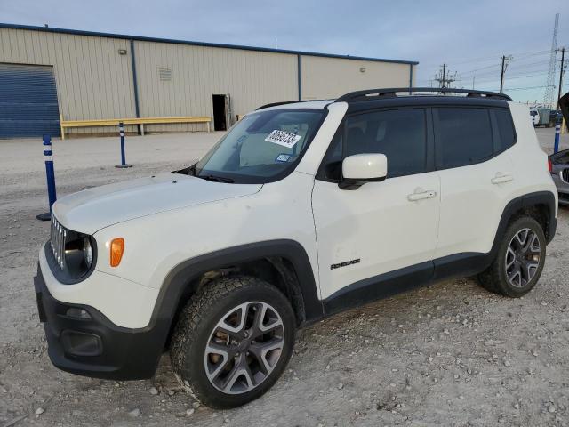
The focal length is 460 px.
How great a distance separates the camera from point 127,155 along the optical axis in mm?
16109

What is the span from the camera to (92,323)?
7.53 ft

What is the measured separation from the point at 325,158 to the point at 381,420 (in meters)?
1.57

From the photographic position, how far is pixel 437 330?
3.58 metres

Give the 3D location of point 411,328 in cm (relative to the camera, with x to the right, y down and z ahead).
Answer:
(99, 90, 361)

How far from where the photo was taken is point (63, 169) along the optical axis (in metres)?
12.4

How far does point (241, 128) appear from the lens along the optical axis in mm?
3807

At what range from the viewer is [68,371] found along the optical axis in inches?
94.9

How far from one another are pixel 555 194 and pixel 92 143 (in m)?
21.0

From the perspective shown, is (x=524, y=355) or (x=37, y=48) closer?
(x=524, y=355)

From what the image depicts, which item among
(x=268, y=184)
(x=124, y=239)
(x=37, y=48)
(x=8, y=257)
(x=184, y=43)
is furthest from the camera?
(x=184, y=43)

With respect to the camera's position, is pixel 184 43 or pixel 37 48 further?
pixel 184 43

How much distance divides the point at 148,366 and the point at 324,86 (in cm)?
3353

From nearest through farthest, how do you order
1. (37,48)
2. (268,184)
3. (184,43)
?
(268,184)
(37,48)
(184,43)

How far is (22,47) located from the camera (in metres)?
23.4

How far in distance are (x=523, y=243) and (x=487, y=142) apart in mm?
974

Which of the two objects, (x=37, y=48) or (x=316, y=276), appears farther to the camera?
(x=37, y=48)

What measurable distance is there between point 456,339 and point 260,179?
1923mm

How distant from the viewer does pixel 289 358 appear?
2859 millimetres

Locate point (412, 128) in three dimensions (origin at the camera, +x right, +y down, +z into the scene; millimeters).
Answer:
(949, -631, 3432)

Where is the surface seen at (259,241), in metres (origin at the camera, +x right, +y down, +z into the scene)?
(-0.14, 0.16, 2.59)

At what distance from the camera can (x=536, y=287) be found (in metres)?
4.43

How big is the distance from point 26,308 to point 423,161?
3529mm
